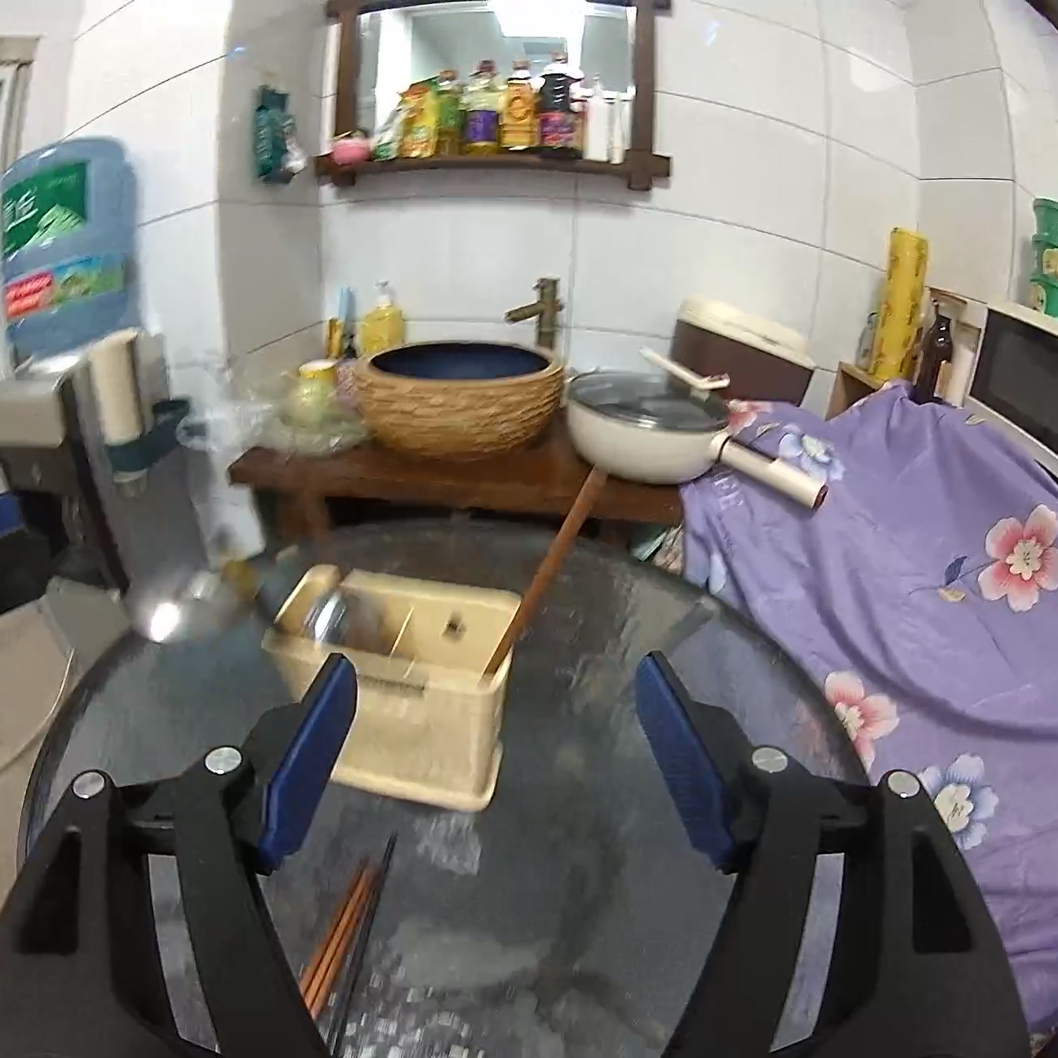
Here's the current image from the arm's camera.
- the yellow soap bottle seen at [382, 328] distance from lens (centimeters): 105.7
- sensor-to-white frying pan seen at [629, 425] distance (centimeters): 71.9
